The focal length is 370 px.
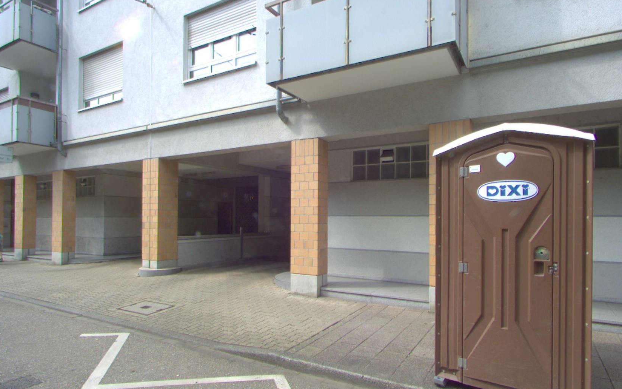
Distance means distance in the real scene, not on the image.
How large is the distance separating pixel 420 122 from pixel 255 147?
348 centimetres

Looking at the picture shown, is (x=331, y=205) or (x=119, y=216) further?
(x=119, y=216)

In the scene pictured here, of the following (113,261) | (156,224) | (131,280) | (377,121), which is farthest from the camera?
(113,261)

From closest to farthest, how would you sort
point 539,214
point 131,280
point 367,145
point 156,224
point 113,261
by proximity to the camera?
point 539,214 → point 367,145 → point 131,280 → point 156,224 → point 113,261

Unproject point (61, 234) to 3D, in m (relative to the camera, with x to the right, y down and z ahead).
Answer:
(-7.66, 1.20, 11.36)

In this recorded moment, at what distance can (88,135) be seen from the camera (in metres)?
10.8

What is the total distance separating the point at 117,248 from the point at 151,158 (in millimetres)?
5180

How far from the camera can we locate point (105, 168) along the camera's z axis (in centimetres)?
1260

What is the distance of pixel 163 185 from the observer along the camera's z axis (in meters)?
9.19

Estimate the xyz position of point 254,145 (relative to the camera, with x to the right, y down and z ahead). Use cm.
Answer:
(-114, -96, 759)

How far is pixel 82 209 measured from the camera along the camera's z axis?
13.2 metres

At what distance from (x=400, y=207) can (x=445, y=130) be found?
205 centimetres

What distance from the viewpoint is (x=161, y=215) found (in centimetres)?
910

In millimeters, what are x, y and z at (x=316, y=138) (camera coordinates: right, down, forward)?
(100, -983, 6815)

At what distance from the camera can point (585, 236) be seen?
8.88 ft

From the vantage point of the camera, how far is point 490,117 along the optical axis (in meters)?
5.38

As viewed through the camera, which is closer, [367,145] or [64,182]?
[367,145]

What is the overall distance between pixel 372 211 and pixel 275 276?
8.94 feet

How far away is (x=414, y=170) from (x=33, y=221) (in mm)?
13045

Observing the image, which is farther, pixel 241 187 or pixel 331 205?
pixel 241 187

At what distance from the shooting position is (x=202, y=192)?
16234 millimetres

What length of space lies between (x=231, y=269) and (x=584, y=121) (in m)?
8.01

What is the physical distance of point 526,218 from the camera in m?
2.90
